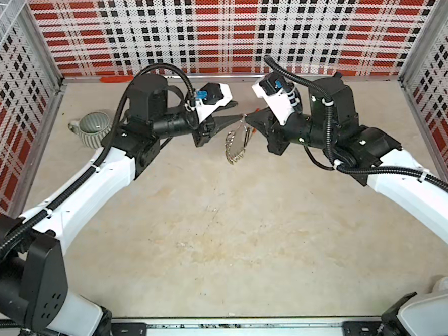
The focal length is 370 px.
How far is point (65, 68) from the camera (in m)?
1.268
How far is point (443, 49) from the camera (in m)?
1.094
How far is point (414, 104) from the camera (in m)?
1.229
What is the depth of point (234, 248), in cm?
88.0
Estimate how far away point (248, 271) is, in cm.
85.2
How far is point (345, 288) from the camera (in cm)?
82.6
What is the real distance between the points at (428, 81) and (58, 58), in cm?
120.3
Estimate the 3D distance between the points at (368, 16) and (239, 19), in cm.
38.9
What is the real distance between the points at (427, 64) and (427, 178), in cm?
81.2
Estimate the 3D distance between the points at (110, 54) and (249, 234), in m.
0.734
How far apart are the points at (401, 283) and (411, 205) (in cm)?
42.9
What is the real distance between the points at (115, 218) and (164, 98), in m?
0.444
